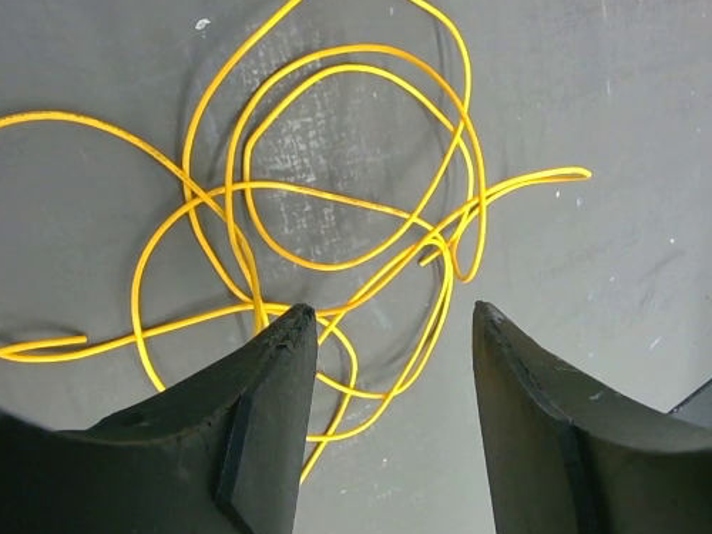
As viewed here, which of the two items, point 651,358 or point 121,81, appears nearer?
point 121,81

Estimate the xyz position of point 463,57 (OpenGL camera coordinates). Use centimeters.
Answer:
(3.9, 7.7, -19.9)

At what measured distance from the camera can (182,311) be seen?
0.582 ft

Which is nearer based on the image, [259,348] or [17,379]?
[259,348]

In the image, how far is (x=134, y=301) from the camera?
0.547 feet

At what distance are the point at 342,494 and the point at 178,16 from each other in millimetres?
190

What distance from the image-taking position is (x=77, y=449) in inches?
1.78

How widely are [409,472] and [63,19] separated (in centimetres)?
21.6

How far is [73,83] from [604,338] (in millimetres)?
280

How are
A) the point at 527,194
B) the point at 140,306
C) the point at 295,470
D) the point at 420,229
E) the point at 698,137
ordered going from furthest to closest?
1. the point at 698,137
2. the point at 527,194
3. the point at 420,229
4. the point at 140,306
5. the point at 295,470

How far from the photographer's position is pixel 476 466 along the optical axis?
0.279 m

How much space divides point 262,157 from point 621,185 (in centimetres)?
19.0

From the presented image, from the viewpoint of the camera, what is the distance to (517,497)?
9.3 centimetres

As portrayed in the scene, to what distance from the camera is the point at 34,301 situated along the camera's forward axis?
155 mm

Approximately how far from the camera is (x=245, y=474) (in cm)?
8.3

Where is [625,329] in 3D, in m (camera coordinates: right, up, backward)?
(0.156, -0.036, -0.314)

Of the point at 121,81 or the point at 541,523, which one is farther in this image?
the point at 121,81

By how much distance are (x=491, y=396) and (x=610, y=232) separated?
0.647 feet

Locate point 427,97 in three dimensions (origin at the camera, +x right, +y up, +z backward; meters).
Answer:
(0.026, 0.062, -0.199)

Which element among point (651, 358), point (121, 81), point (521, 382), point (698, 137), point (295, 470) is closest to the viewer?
point (521, 382)

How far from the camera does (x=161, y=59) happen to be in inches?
5.99

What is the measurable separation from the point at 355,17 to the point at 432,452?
0.616 feet

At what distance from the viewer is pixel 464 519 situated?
287 mm
